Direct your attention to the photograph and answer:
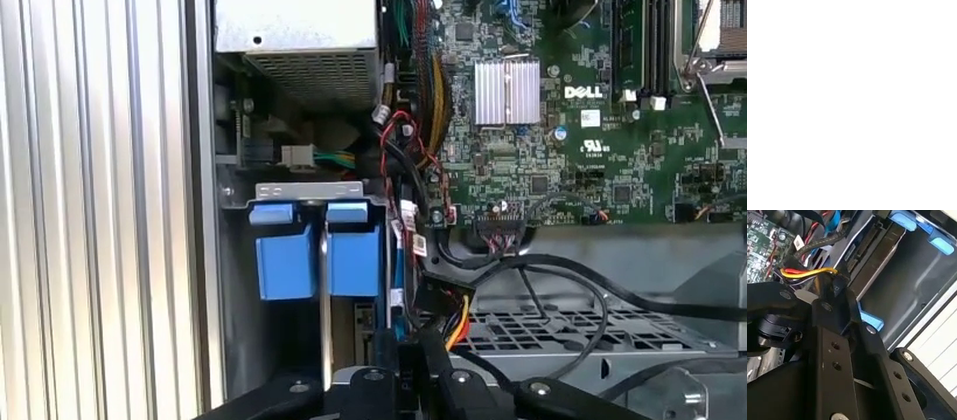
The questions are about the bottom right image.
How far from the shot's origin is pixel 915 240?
0.246 meters

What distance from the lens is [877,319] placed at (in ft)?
0.670

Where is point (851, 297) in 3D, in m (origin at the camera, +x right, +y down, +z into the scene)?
(-0.001, -0.009, 0.136)

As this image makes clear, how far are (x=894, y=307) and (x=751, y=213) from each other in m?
0.178

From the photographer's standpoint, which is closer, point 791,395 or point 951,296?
point 791,395

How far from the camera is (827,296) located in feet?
0.444

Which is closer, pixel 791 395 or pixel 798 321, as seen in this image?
pixel 791 395

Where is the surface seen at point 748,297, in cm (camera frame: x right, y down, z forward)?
(-3.7, -0.6, 9.2)

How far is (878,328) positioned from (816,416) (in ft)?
0.481

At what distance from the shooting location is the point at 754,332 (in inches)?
3.93

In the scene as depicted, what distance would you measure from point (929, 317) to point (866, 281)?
0.051m

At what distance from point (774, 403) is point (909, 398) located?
4.1 cm

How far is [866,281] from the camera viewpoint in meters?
0.192

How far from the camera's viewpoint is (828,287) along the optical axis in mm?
140

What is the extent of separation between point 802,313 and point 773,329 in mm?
14

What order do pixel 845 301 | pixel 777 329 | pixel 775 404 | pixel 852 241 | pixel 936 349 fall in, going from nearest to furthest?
pixel 775 404, pixel 777 329, pixel 845 301, pixel 852 241, pixel 936 349

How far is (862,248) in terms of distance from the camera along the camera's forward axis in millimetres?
179

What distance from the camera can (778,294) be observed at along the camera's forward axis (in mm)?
104

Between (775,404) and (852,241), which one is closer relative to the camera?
(775,404)

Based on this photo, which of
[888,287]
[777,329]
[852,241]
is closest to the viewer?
[777,329]

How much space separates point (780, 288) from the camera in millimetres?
108

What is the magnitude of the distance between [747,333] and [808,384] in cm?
3.5

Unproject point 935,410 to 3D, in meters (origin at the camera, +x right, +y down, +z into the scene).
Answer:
(0.029, 0.033, 0.100)
